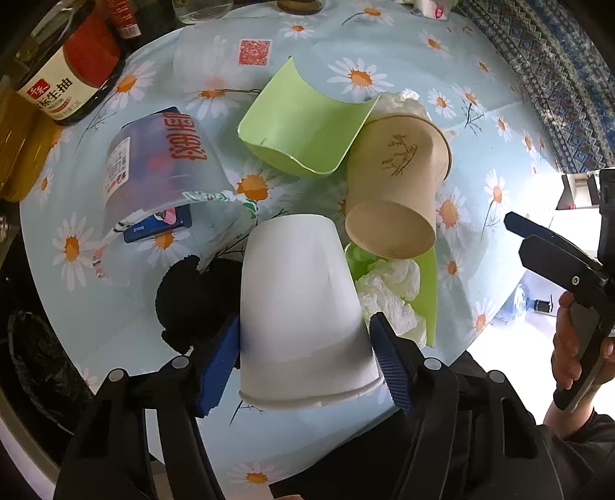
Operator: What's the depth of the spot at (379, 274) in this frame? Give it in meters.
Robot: The depth is 0.149 meters.
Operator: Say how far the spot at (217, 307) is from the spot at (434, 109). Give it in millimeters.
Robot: I get 273 millimeters.
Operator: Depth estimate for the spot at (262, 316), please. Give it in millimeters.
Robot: That's 103 millimeters.
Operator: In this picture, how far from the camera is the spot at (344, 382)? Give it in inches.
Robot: About 3.6 inches.
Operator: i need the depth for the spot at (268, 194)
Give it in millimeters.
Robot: That's 163 millimeters.
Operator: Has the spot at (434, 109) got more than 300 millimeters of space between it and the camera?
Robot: No
